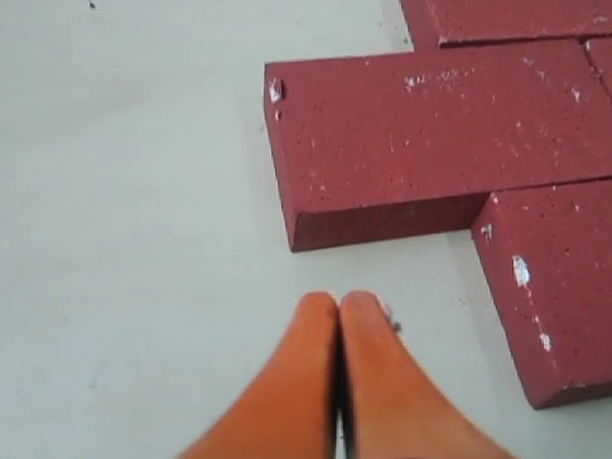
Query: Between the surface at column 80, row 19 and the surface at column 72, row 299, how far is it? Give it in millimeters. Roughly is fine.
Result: 236 mm
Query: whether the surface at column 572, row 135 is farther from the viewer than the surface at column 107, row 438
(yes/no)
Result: yes
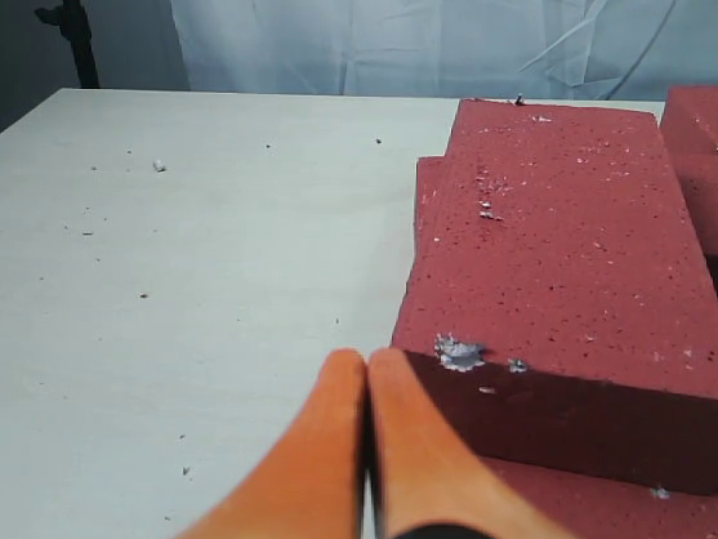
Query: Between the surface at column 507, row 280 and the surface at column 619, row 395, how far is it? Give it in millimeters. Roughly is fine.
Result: 64 mm
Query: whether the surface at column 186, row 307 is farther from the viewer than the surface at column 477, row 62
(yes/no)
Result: no
